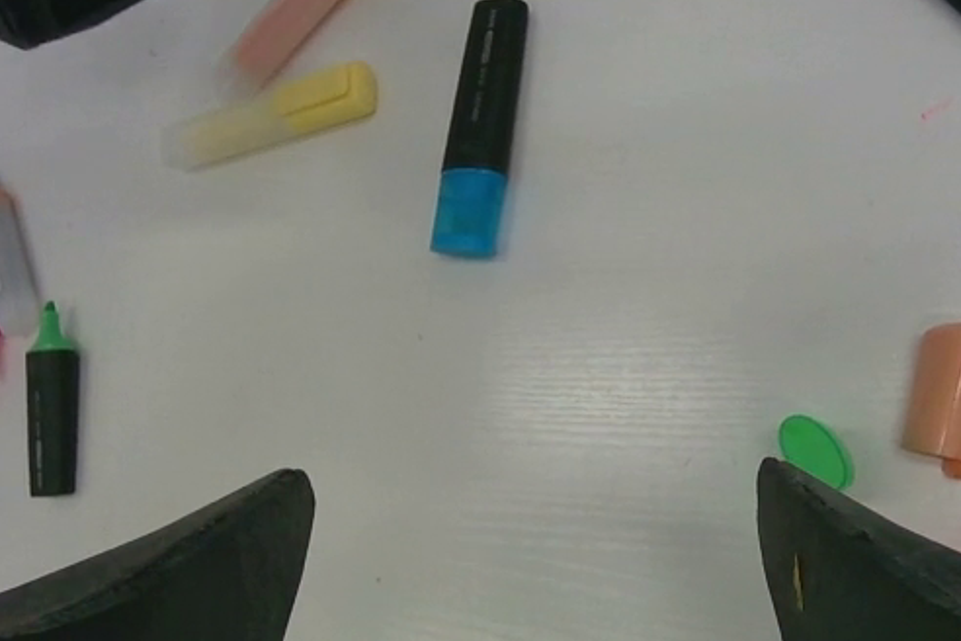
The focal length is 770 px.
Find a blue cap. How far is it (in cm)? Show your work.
Position in the image: (469, 196)
Opposite edges: (463, 254), (475, 169)
Size in pixels = sqrt((475 - 463)^2 + (254 - 169)^2) = 86 px
True size: about 3.3 cm
Depth = focal length * true size / size in pixels = 770 * 3.3 / 86 = 29.5 cm
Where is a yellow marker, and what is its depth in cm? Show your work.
Position in the image: (331, 98)
Opposite edges: (263, 97), (278, 143)
Size in pixels = sqrt((278 - 263)^2 + (143 - 97)^2) = 48 px
True size: about 2.1 cm
Depth = focal length * true size / size in pixels = 770 * 2.1 / 48 = 33.7 cm
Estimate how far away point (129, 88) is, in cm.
39.9
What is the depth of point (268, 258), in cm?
35.2
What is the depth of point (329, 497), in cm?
32.6
